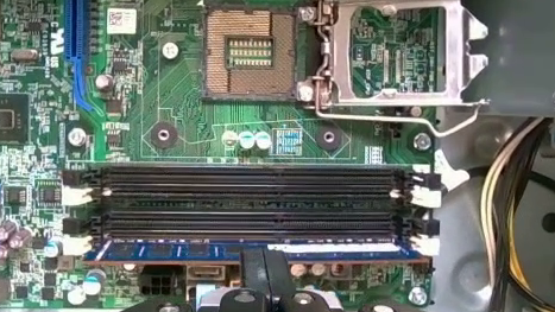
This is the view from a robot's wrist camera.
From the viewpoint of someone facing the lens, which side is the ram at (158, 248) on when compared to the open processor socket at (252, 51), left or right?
Right.
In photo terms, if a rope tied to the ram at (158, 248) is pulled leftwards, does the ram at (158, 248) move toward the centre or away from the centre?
Away from the centre.
